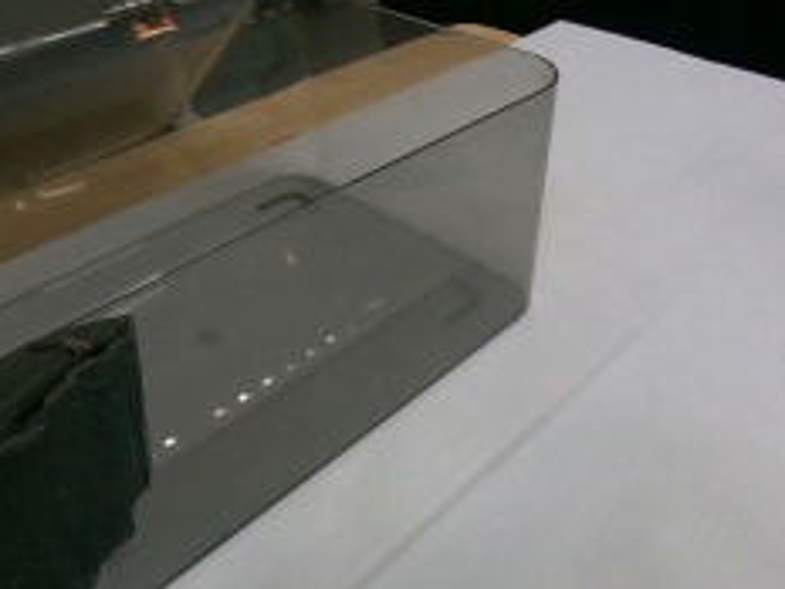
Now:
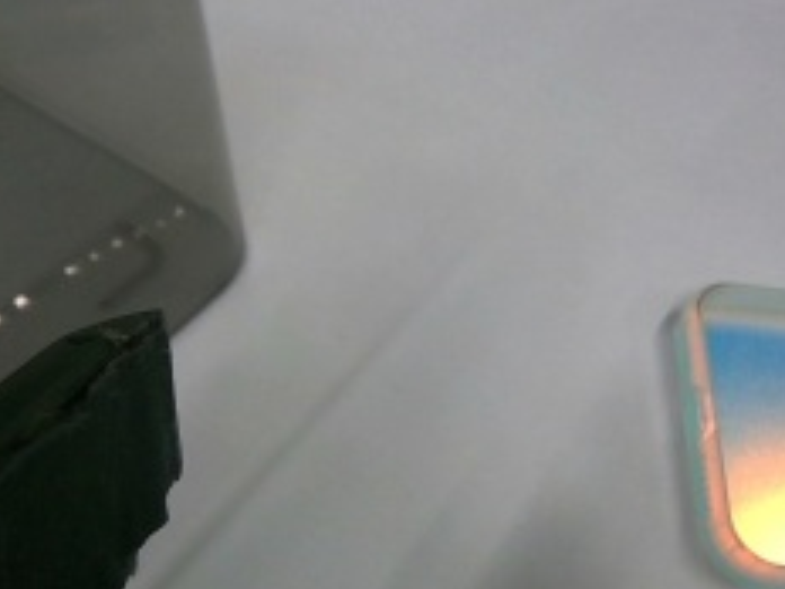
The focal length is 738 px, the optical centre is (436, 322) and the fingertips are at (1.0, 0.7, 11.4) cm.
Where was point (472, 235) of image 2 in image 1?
[670, 302]
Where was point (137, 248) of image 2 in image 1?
[464, 292]
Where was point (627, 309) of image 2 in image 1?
[776, 348]
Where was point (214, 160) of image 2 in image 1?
[524, 250]
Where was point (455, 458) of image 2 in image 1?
[666, 417]
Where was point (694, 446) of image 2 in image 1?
out of view
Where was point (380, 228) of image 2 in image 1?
[610, 294]
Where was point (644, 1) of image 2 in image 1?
out of view
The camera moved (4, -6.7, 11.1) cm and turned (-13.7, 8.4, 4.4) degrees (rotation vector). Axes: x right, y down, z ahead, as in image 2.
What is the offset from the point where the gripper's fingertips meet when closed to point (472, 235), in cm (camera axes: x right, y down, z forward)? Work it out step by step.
In image 1: (670, 302)
Lens distortion: small
Corrected for the turn = (670, 302) rotated by (13.7, -8.4, -4.4) degrees = (553, 110)
Disparity in y = 110 - 235 = -125 px
Pixels from centre = 110 - 322 = -212 px
Depth = (focal length * move down - pixels from centre * move ahead) / disparity = (738 * (-6.7) - (-212) * 11.1) / (-125) = (-4944.6 - (-2353.2)) / (-125) = -2591.4 / (-125) = 20.7 cm
Right of the camera = (x - centre x) * depth / focal length = (472 - 436) * 20.7 / 738 = 1.0 cm
Down from the camera = (y - centre y) * depth / focal length = (235 - 322) * 20.7 / 738 = -2.4 cm
From the fingertips = (right, down, depth) - fingertips = (1.0, -2.4, 20.7) - (1.0, 0.7, 11.4) = (0.0, -3.1, 9.3) cm
Would the fingertips close on that exact spot? no
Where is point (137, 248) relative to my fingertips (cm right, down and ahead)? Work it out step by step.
In image 1: (464, 292)
Lens distortion: small
Corrected for the turn = (464, 292) rotated by (13.7, -8.4, -4.4) degrees = (344, 111)
Disparity in x = 344 - 137 = 207 px
Pixels from centre = 344 - 436 = -92 px
Depth = (focal length * move right - pixels from centre * move ahead) / disparity = (738 * 4 - (-92) * 11.1) / 207 = (2952 - (-1021.2)) / 207 = 3973.2 / 207 = 19.2 cm
Right of the camera = (x - centre x) * depth / focal length = (137 - 436) * 19.2 / 738 = -7.8 cm
Down from the camera = (y - centre y) * depth / focal length = (248 - 322) * 19.2 / 738 = -1.9 cm
From the fingertips = (right, down, depth) - fingertips = (-7.8, -1.9, 19.2) - (1.0, 0.7, 11.4) = (-8.8, -2.6, 7.8) cm
Would the fingertips close on that exact spot? no
